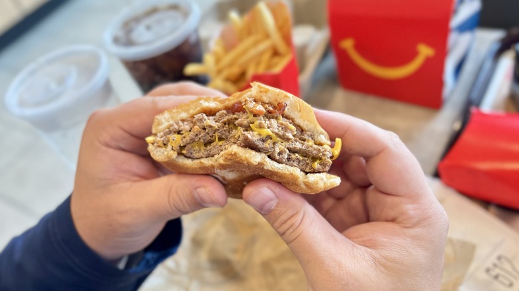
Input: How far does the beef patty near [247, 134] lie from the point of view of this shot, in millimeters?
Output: 227 millimeters.
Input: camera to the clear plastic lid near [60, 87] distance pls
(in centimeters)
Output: 40.0 centimeters.
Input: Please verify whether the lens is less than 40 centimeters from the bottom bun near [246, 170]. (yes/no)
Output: Yes.
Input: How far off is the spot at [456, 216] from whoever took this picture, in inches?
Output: 14.0 inches.
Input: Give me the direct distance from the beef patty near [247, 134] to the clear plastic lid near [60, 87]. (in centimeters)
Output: 24.2 centimeters.
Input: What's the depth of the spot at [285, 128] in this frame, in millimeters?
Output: 240 millimeters.
